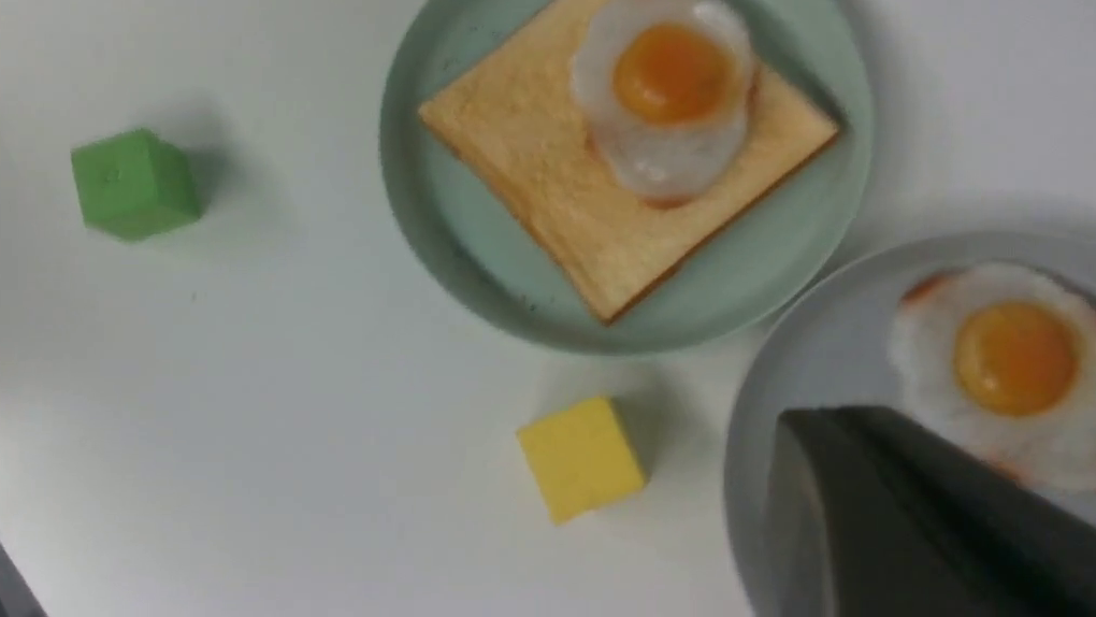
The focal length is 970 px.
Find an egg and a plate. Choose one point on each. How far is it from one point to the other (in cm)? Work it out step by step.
Egg: pixel (662, 67), depth ~ 36.3 cm
Plate: pixel (748, 271), depth ~ 36.7 cm
Difference in the image plane ~ 8.3 cm
Depth difference = 36.7 - 36.3 = 0.4 cm
Distance = sqrt(difference in the image plane**2 + depth difference**2) = sqrt(8.3**2 + 0.4**2) = 8.3 cm
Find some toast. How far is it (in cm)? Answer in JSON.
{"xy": [504, 115], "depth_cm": 38.6}
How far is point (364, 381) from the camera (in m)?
0.39
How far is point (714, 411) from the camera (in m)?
0.36
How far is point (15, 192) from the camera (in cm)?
44.7
